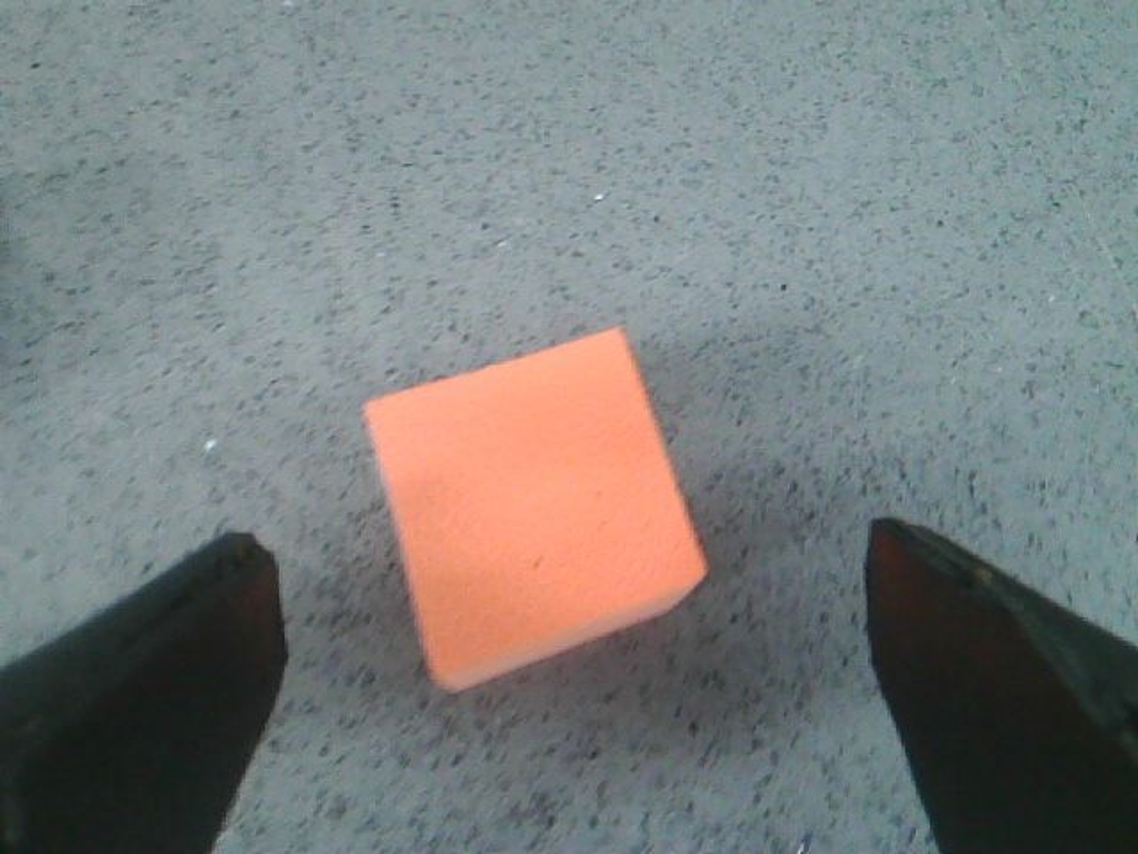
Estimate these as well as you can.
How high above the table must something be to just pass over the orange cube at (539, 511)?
It reaches 62 mm.

